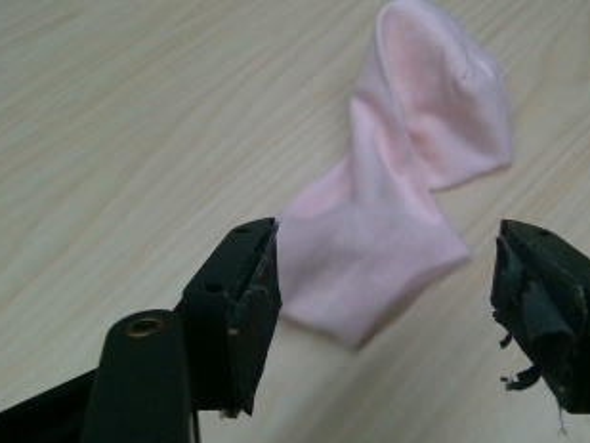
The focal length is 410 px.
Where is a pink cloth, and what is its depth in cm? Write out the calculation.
Location: (369, 243)
Edge pixels: (325, 331), (470, 41)
Apparent size = sqrt((470 - 325)**2 + (331 - 41)**2) = 324 px
Real size ~ 13.0 cm
Distance = focal length * real size / apparent size = 410 * 13.0 / 324 = 16.5 cm
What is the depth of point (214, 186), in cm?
19.1
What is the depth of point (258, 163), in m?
0.195
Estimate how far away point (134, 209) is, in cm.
18.8
